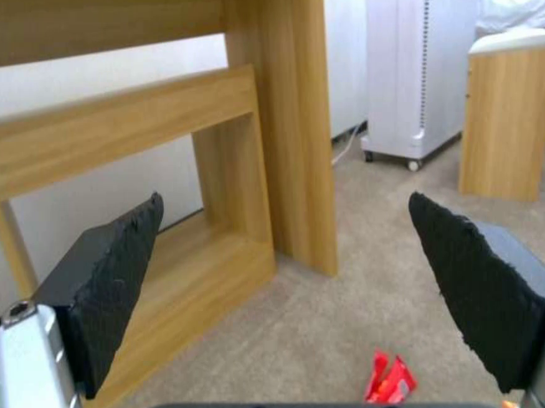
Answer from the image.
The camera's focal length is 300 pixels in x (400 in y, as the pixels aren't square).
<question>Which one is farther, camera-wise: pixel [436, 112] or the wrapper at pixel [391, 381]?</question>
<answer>pixel [436, 112]</answer>
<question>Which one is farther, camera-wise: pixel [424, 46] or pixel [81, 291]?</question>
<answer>pixel [424, 46]</answer>
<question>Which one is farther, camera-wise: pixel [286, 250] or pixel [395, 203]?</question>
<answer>pixel [395, 203]</answer>
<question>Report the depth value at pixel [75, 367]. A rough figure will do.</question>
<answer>0.07 m</answer>
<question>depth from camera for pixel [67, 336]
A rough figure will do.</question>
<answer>0.07 m</answer>
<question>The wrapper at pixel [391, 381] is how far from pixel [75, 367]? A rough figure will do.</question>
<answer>0.62 m</answer>
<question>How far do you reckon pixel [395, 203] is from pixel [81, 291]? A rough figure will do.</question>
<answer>1.30 m</answer>
